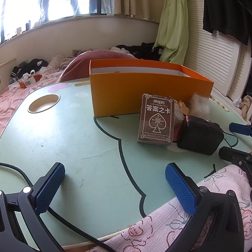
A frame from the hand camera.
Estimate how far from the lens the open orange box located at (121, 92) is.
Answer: 152 mm
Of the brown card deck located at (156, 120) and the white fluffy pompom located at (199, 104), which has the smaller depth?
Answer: The brown card deck
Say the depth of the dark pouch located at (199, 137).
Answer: 120 mm
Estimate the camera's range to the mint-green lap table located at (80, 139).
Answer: 139 mm
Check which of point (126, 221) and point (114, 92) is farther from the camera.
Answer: Point (114, 92)
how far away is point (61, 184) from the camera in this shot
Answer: 93 mm
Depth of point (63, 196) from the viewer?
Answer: 84 mm
